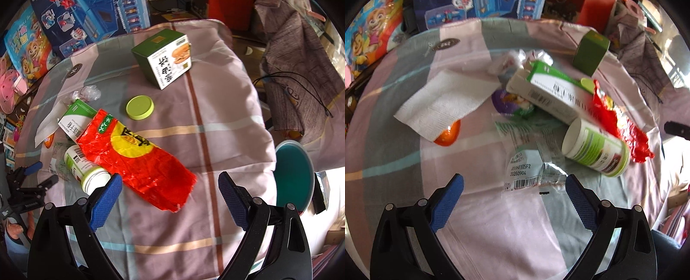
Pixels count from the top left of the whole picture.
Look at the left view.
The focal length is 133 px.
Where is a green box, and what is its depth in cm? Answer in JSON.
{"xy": [163, 58], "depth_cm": 21.2}
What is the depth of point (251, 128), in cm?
20.5
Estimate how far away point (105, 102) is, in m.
0.276
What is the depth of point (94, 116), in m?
0.216
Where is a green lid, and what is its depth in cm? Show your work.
Pixel: (140, 107)
Edge pixels: (126, 114), (152, 101)
Size in the image = sqrt((152 - 126)^2 + (114 - 101)^2) = 29 px
Physical size: about 5.7 cm
Depth = focal length * physical size / size in the image = 133 * 5.7 / 29 = 26.1 cm
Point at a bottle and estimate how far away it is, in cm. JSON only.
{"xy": [86, 168], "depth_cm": 17.2}
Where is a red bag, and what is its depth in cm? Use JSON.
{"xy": [138, 155], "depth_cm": 20.4}
